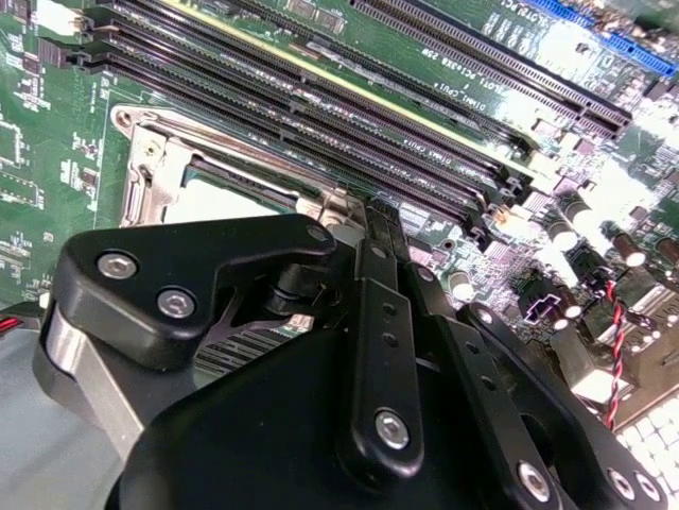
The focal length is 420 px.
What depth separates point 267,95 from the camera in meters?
0.14

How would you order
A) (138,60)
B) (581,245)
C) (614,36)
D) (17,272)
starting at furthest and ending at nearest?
(17,272), (581,245), (138,60), (614,36)

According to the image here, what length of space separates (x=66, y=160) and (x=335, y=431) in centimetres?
15.2

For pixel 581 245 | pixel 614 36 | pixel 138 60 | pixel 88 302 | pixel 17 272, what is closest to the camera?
pixel 88 302

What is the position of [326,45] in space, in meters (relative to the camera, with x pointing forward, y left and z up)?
(0.126, 0.004, 0.063)

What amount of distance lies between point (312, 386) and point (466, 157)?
0.322 ft

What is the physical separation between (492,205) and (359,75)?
0.196 ft

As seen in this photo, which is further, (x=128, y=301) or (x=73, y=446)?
(x=73, y=446)

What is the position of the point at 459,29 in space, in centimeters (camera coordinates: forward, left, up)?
(11.4, -3.3, 6.1)

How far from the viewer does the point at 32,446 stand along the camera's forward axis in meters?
0.17

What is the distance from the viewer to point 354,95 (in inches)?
5.23

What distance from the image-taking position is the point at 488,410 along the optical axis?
75 millimetres

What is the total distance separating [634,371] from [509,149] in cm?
10.1

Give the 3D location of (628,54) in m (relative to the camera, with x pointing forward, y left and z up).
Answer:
(0.115, -0.080, 0.055)

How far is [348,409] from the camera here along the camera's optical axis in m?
0.07

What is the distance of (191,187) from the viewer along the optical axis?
5.92 inches

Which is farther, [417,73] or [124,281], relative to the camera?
[417,73]

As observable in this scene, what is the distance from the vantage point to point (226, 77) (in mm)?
133

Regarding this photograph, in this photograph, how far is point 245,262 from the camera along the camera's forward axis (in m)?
0.09

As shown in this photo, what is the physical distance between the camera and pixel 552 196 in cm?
14.8

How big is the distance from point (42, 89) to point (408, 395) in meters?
0.16

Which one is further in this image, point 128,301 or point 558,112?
point 558,112

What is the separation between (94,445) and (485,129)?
0.20 meters
